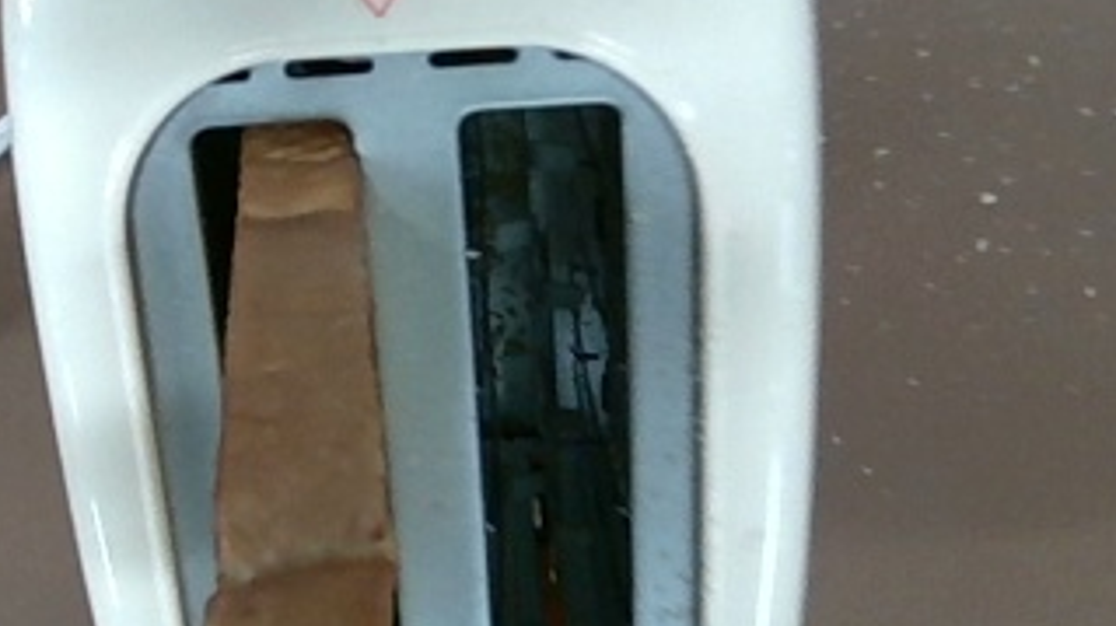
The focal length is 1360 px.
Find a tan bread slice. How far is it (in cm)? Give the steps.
Position in the image: (309, 550)
Edges: (222, 568), (393, 579)
Size in the image = sqrt((393 - 222)**2 + (579 - 568)**2) = 171 px
True size ~ 1.9 cm
Distance = focal length * true size / size in the image = 1360 * 1.9 / 171 = 15.1 cm
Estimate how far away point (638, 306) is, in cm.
21.5
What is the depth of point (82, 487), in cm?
22.9
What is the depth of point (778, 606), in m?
0.233
